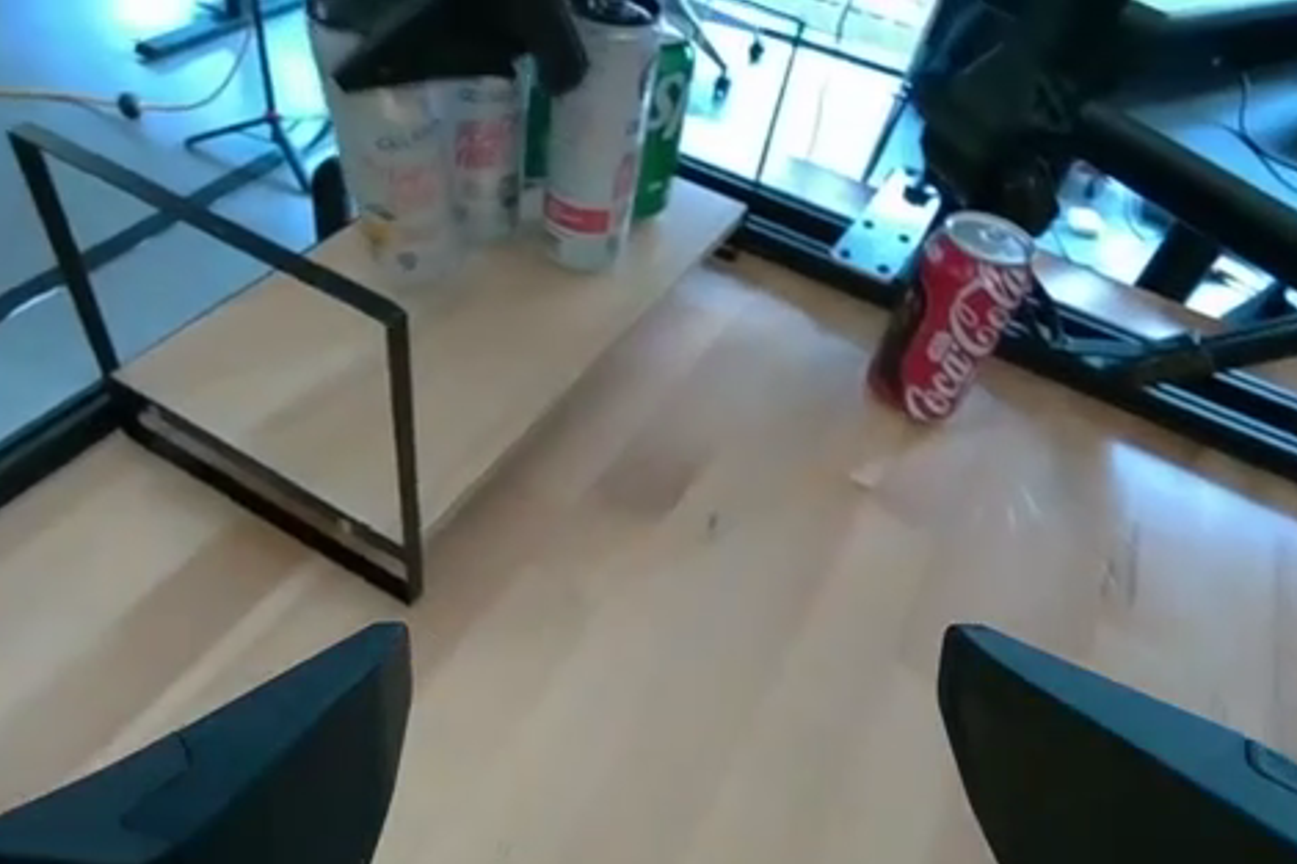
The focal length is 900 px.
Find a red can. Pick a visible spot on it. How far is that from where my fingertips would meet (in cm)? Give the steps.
Where the fingertips would meet: at (673, 659), depth ≈ 11.0 cm
Red can: at (972, 282), depth ≈ 51.2 cm
Forward = object depth − fingertip depth = 51.2 − 11.0 = 40.2 cm
Right of the fingertips ≈ 21.0 cm
Down from the fingertips ≈ -14.6 cm
Distance = √(forward² + right² + down²) = √(40.2² + 21.0² + (-14.6)²) = 47.6 cm
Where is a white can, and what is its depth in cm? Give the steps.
Position in the image: (390, 122)
Edges: (341, 155), (446, 130)
Span in the image = √((446 − 341)² + (155 − 130)²) = 108 px
True span ≈ 5.7 cm
Distance = focal length × true span / span in the image = 900 × 5.7 / 108 = 47.5 cm
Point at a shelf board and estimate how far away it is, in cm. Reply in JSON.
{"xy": [271, 368], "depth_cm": 48.6}
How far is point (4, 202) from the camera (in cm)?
203.4
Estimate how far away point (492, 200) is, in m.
0.57
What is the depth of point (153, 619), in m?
0.43
